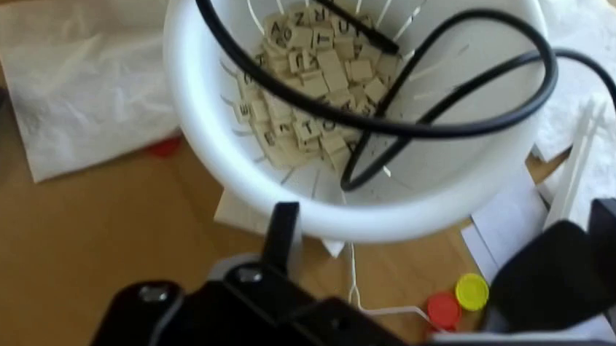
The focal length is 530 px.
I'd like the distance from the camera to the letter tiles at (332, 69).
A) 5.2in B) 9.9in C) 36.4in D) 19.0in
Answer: D
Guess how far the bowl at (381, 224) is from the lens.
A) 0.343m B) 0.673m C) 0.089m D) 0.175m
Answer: A
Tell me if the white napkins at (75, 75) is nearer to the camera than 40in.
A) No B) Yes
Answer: B
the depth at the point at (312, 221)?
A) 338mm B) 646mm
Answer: A
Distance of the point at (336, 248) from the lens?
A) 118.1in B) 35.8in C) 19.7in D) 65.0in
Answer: C
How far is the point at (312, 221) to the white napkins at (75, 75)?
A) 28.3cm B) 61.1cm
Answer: A
